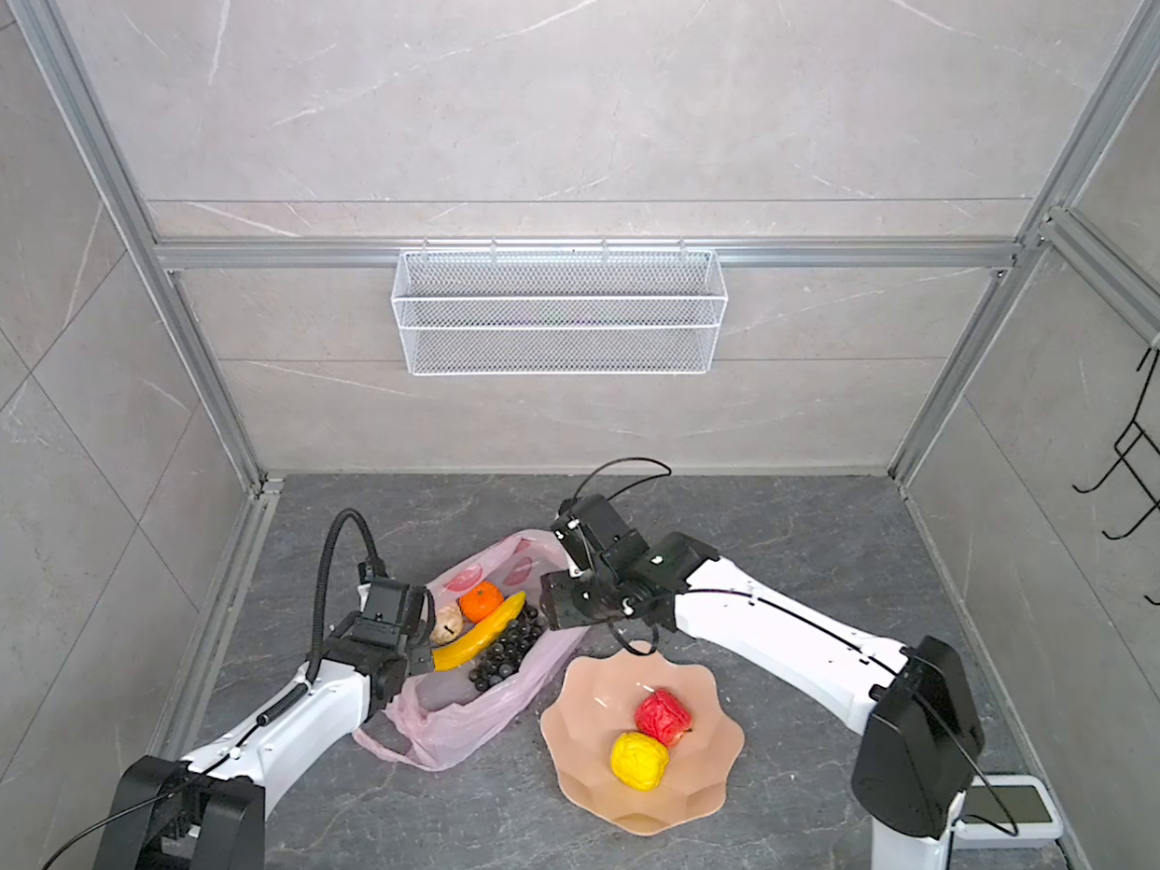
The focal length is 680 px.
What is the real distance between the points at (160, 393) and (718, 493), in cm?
90.4
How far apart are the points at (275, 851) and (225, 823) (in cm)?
47.1
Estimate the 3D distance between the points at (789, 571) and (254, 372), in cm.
92.7
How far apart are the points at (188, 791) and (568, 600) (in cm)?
42.2
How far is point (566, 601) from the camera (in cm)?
77.2
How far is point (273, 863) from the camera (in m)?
0.82
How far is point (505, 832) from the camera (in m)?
0.84
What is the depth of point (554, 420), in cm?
118.0
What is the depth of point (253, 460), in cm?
122.8
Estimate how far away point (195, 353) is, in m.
1.04
